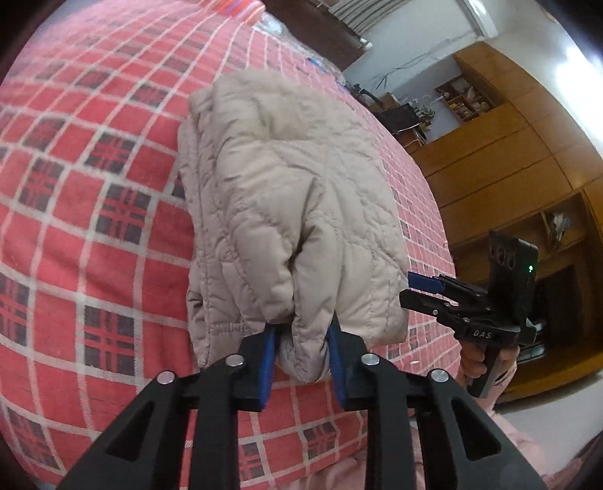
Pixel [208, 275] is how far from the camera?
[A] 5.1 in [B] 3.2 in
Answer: A
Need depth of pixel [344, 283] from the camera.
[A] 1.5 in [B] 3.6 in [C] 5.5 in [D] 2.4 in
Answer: C
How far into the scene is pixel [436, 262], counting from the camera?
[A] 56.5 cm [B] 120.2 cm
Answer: A
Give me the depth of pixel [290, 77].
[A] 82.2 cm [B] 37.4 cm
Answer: B
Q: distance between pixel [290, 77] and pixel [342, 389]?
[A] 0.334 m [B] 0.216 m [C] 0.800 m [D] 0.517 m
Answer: D
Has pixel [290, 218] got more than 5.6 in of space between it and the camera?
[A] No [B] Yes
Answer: A
